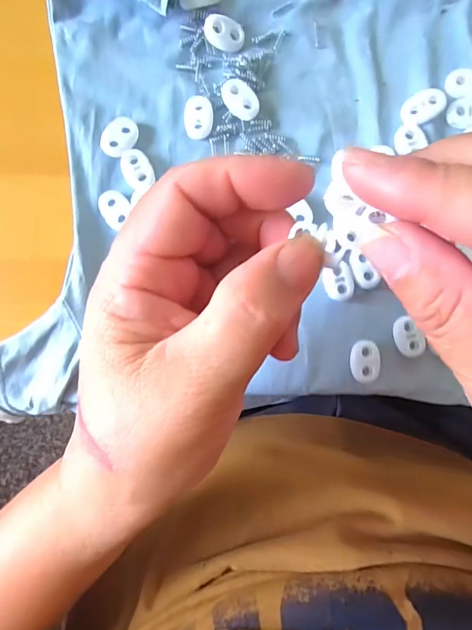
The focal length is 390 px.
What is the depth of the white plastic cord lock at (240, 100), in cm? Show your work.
Opposite edges: (226, 81), (255, 117)
Real span ≈ 2.5 cm
Apparent span = √((255 − 226)² + (117 − 81)²) = 46 px
Depth = focal length × real span / apparent span = 390 × 2.5 / 46 = 21.2 cm
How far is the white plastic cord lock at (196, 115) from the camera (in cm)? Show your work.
Opposite edges: (198, 95), (198, 140)
Real span ≈ 2.5 cm
Apparent span = 140 − 95 = 45 px
Depth = focal length × real span / apparent span = 390 × 2.5 / 45 = 21.7 cm
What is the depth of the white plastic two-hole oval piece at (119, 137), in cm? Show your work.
Opposite edges: (118, 116), (118, 158)
Real span ≈ 2.2 cm
Apparent span = 158 − 116 = 42 px
Depth = focal length × real span / apparent span = 390 × 2.2 / 42 = 20.4 cm
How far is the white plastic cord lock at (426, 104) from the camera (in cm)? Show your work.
Opposite edges: (401, 119), (445, 95)
Real span ≈ 2.7 cm
Apparent span = √((445 − 401)² + (119 − 95)²) = 50 px
Depth = focal length × real span / apparent span = 390 × 2.7 / 50 = 21.1 cm
